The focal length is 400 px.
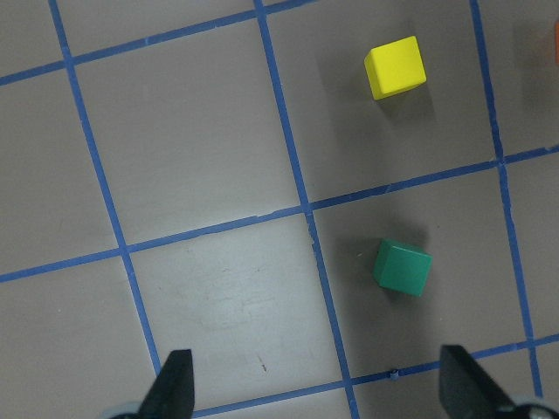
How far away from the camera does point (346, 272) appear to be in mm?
513

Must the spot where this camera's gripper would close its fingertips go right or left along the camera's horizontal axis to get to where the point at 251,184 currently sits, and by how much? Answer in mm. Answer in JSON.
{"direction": "left", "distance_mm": 51}

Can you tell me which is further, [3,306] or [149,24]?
[3,306]

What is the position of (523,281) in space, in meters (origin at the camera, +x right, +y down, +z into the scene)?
(0.304, 0.092, 0.509)

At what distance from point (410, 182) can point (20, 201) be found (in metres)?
0.489

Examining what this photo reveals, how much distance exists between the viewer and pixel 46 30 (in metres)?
0.483

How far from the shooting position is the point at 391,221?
503 millimetres

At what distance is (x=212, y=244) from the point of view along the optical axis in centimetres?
51.2

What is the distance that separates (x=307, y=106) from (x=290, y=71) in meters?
0.047

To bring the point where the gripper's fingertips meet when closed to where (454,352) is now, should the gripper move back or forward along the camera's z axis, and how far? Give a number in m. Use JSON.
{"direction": "back", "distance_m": 0.024}

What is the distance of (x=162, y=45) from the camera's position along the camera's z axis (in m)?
0.482

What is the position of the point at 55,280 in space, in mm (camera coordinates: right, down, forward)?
(-295, 93, 523)

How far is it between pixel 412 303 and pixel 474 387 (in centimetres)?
41.9

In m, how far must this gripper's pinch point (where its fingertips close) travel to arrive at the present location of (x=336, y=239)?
0.352

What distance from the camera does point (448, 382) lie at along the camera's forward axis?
0.137 metres

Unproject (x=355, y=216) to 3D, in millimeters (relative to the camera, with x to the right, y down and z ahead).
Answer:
(90, 10, 503)

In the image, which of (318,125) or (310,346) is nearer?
(318,125)

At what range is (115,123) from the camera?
0.495 metres

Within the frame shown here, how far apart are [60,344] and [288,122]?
417 millimetres

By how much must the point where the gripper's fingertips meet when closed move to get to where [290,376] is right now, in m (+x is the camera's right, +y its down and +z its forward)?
(-0.003, 0.163, 0.372)

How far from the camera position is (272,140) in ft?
1.620

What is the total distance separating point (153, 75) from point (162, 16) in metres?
0.070

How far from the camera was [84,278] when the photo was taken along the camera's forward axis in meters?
0.522

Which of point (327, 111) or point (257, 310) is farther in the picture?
point (257, 310)

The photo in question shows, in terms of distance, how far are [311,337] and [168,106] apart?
0.342m
